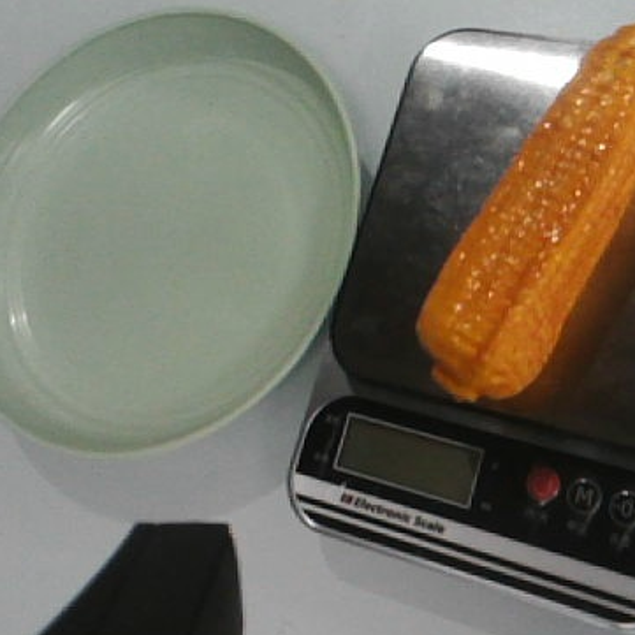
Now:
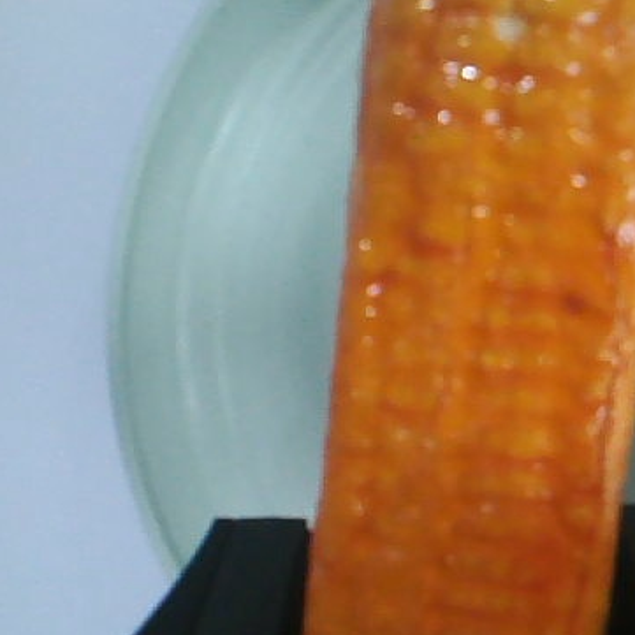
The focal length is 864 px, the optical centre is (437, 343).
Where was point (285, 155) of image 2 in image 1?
[51, 174]
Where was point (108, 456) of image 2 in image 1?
out of view
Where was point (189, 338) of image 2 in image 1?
out of view
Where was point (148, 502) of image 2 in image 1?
out of view
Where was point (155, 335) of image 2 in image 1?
out of view
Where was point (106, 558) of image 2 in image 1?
out of view
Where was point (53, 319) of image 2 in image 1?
out of view
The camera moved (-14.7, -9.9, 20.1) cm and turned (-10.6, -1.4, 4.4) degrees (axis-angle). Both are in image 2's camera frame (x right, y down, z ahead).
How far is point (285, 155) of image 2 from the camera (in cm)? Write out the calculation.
Same point in image 1: (51, 174)
Lens distortion: small
Without the rotation = (51, 174) rotated by (10.6, 1.4, -4.4) degrees = (38, 34)
Shift in x = 38 - 285 = -247 px
Pixels from centre = 38 - 437 = -399 px
Depth = (focal length * move right - pixels from centre * move ahead) / shift = (864 * (-14.7) - (-399) * 20.1) / (-247) = (-12700.8 - (-8019.9)) / (-247) = -4680.9 / (-247) = 19.0 cm
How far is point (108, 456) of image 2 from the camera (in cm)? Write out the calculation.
Same point in image 1: out of view, so can't triangulate
Depth: about 22.1 cm
